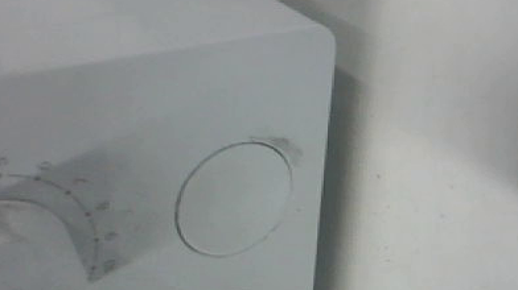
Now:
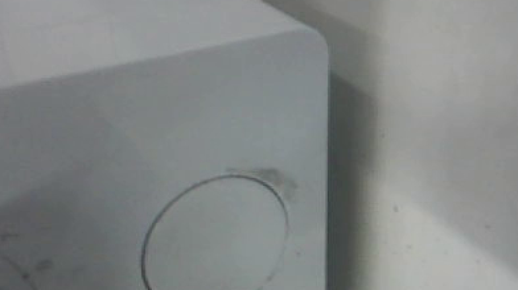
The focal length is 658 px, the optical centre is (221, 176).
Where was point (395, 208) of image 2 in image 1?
[378, 177]
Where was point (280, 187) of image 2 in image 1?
[289, 154]
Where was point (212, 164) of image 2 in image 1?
[236, 132]
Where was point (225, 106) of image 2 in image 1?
[250, 85]
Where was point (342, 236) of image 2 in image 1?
[332, 201]
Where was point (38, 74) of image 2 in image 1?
[110, 53]
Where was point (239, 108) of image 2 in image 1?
[261, 88]
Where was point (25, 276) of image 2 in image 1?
[87, 213]
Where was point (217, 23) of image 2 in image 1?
[244, 18]
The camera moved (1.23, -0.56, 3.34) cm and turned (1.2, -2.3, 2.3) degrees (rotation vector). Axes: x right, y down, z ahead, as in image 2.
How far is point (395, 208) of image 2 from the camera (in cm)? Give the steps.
Match in image 1: (378, 177)
Lens distortion: small
Without the rotation = (378, 177) rotated by (-1.2, 2.3, -2.3) degrees = (406, 184)
Shift in y = 184 - 208 = -24 px
Pixels from centre = 184 - 176 = 8 px
Depth = (focal length * move down - pixels from centre * move ahead) / shift = (658 * (-0.56) - 8 * 3.34) / (-24) = (-368.48 - 26.72) / (-24) = -395.2 / (-24) = 16.5 cm
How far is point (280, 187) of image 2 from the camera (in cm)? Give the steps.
Match in image 1: (289, 154)
Lens distortion: small
Without the rotation = (289, 154) rotated by (-1.2, 2.3, -2.3) degrees = (315, 164)
Shift in x = 315 - 280 = 35 px
Pixels from centre = 315 - 221 = 94 px
Depth = (focal length * move right - pixels from centre * move ahead) / shift = (658 * 1.23 - 94 * 3.34) / 35 = (809.34 - 313.96) / 35 = 495.38 / 35 = 14.2 cm
